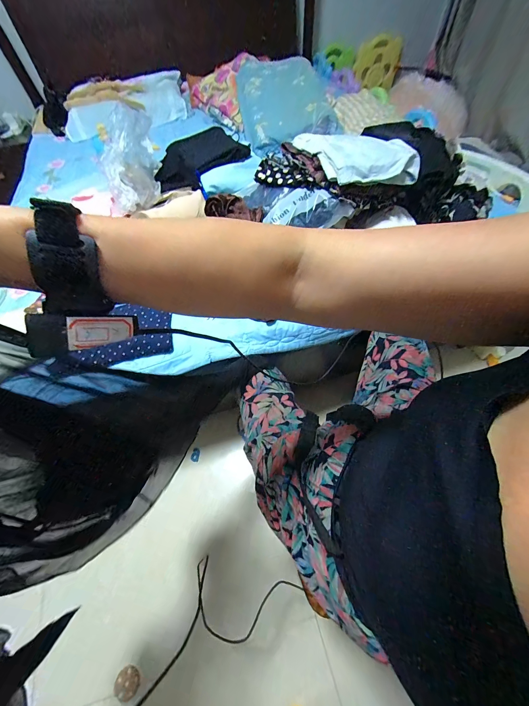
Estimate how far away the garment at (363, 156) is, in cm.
68.1
